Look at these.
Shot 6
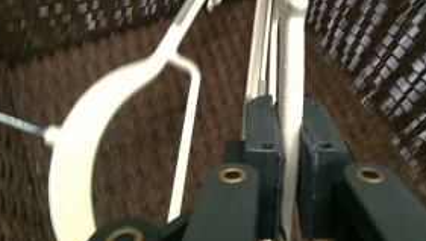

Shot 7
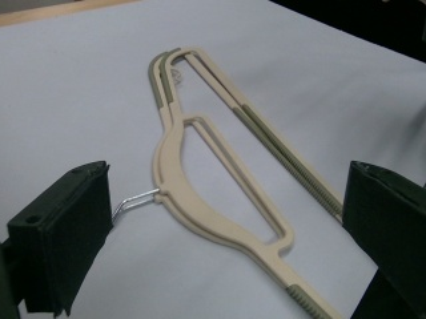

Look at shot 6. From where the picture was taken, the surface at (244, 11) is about 316 mm away.
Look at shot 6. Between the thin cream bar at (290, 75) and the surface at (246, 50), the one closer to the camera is the thin cream bar at (290, 75).
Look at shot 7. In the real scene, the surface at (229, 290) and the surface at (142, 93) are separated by 220 mm, point to point.
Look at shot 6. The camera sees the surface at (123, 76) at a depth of 201 mm.
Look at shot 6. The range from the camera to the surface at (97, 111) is 186 mm.
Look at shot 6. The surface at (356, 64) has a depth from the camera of 259 mm.
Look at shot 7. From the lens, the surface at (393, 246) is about 77 mm away.
